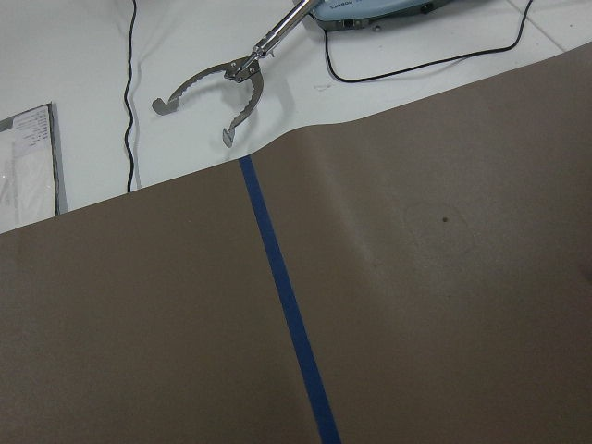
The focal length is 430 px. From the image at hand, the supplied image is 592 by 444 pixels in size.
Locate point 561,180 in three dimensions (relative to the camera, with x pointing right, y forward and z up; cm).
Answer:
(18.8, 30.4, 3.1)

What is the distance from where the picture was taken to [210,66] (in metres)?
0.61

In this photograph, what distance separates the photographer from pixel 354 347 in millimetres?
262

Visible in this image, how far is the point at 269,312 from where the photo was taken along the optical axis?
0.927ft

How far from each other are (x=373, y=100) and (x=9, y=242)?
40.7cm

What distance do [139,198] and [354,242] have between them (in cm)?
18.1

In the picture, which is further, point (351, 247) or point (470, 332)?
point (351, 247)

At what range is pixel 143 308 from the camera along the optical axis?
298 millimetres

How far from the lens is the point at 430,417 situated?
0.23m

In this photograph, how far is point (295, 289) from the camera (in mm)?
289

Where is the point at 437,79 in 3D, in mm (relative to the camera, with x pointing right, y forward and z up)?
(174, 530, 179)

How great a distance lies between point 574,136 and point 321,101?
29.2 cm

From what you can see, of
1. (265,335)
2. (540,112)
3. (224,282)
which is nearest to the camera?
(265,335)

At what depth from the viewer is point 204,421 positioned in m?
0.25

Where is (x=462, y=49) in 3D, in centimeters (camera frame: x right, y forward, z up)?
(21.2, 55.1, 22.5)

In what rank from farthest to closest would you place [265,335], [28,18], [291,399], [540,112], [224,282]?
[28,18], [540,112], [224,282], [265,335], [291,399]

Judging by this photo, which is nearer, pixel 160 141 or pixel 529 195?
pixel 529 195

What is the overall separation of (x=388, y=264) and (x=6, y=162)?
0.52 meters

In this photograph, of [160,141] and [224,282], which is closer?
[224,282]

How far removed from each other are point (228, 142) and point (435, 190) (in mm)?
258

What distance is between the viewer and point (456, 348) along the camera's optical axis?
9.96 inches

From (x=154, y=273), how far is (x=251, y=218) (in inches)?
3.15

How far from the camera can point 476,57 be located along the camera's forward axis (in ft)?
1.77
